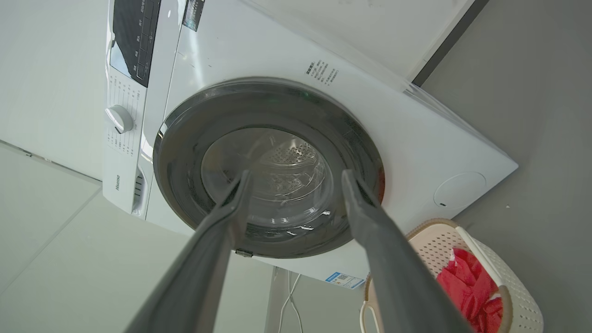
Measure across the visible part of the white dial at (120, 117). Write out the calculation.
True span ≈ 5.4 cm
Opposite edges: (113, 105), (128, 130)
Apparent span = sqrt((128 - 113)^2 + (130 - 105)^2) = 29 px
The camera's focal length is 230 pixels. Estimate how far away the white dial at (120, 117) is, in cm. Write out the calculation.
Distance from the camera = focal length * true span / apparent span = 230 * 5.4 / 29 = 42.8 cm
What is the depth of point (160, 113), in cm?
44.4
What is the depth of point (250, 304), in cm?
130.5
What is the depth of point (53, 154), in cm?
124.6
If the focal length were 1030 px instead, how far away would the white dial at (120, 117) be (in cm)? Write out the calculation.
Distance from the camera = focal length * true span / apparent span = 1030 * 5.4 / 29 = 191.8 cm
